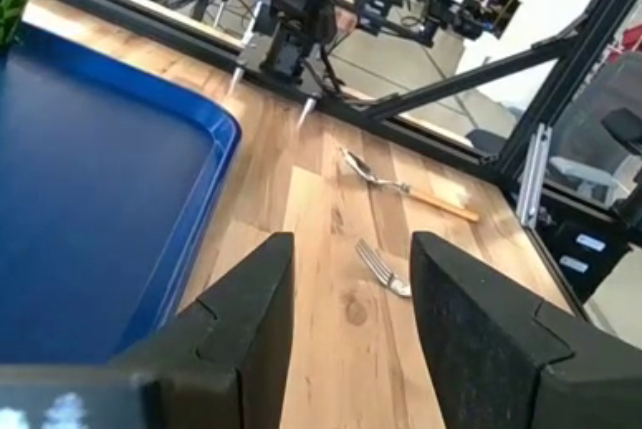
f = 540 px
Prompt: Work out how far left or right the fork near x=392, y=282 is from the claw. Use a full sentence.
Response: The lateral shift required before the jaws line up with the fork near x=392, y=282 is 5.9 cm to the right.

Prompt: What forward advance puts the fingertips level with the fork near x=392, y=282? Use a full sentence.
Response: For the fingertips to be even with the fork near x=392, y=282, the arm must advance 29.6 cm.

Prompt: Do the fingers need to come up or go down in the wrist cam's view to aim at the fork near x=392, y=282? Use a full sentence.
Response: In this camera frame, the fingers aim at the fork near x=392, y=282 once they move down.

